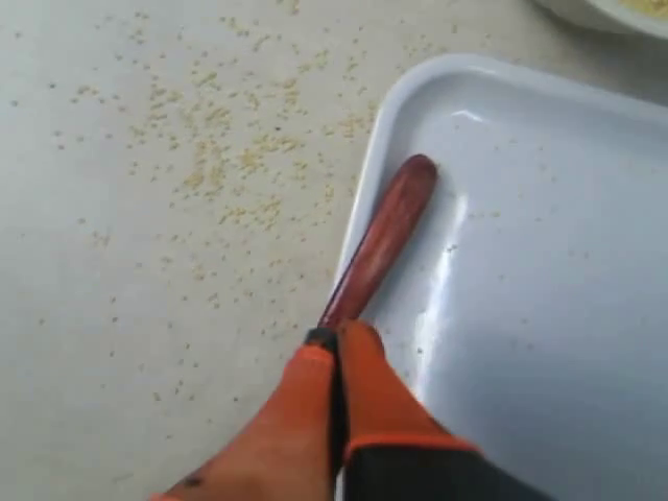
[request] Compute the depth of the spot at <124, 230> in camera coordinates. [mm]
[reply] Maybe 179 millimeters.
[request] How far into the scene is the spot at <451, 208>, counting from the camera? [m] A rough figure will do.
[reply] It's about 0.19 meters away.
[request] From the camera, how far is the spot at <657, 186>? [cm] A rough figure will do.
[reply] The spot at <657, 186> sits about 20 centimeters away.
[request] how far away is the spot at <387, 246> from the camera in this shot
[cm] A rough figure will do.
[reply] Estimated at 18 centimeters.
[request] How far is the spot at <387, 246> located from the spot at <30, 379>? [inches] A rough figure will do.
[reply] Close to 5 inches.
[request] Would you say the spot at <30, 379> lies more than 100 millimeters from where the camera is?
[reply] yes
